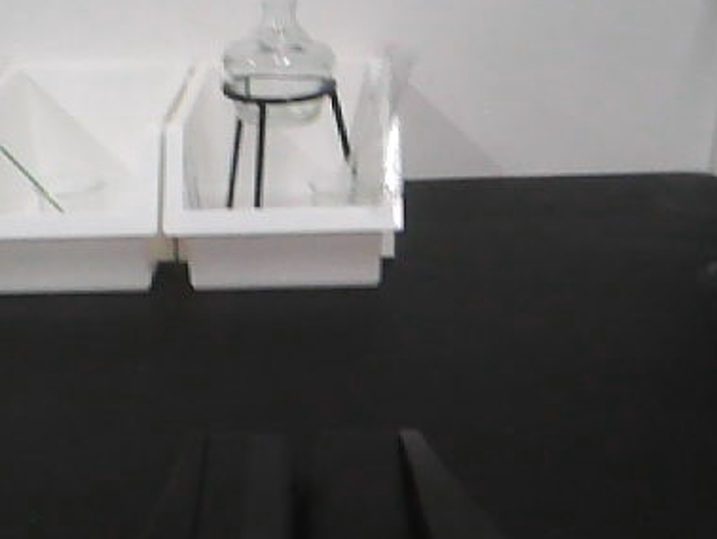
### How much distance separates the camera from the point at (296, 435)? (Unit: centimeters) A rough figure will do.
49 centimeters.

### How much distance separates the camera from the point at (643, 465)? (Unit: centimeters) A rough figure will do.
48 centimeters.

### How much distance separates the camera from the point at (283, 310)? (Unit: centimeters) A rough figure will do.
62 centimeters.

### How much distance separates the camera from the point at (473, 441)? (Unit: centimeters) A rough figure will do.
49 centimeters.

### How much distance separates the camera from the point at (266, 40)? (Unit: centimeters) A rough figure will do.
64 centimeters.

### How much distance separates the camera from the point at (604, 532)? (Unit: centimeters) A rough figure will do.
43 centimeters.

